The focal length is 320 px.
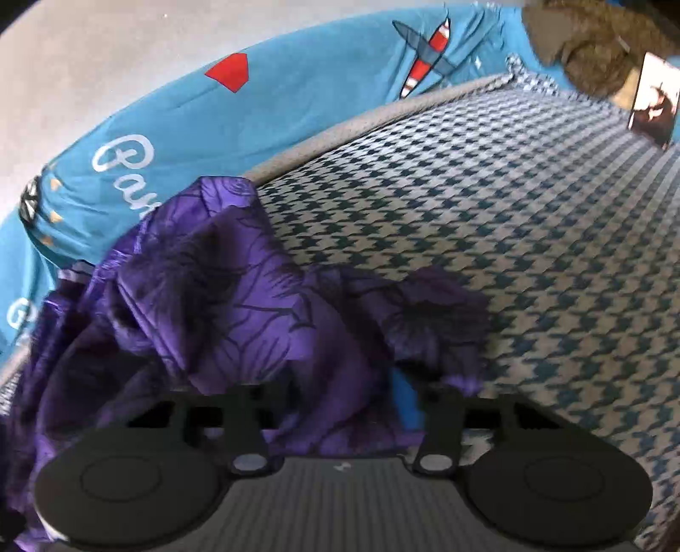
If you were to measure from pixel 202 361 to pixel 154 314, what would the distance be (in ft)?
0.135

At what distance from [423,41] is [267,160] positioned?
32.5cm

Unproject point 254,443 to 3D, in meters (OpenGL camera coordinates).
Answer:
(-0.019, -0.032, -0.062)

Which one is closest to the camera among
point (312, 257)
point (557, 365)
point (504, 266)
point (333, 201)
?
point (557, 365)

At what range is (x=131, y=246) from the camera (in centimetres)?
27.4

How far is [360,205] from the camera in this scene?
28.8 centimetres

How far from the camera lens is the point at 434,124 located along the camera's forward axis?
0.363m

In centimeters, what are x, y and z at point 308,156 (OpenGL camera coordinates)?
(-4.3, 17.2, -37.1)

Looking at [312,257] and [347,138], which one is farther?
[347,138]

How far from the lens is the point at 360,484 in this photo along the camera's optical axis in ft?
0.167

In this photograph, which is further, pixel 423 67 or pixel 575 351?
pixel 423 67

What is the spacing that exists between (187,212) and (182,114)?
0.504ft

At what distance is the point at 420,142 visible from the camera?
0.337 m

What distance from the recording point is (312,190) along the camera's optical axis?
320mm

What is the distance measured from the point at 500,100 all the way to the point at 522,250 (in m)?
0.337

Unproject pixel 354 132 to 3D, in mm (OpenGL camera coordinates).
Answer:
(15, 213, -382)

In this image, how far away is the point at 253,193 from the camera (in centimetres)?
27.6

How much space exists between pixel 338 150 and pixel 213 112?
168 mm

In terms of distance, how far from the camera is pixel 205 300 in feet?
0.593

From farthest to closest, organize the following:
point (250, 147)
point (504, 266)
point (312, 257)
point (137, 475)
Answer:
1. point (250, 147)
2. point (312, 257)
3. point (504, 266)
4. point (137, 475)

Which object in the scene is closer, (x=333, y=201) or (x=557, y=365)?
(x=557, y=365)

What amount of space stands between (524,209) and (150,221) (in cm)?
35.7

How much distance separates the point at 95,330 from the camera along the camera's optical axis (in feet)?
0.657
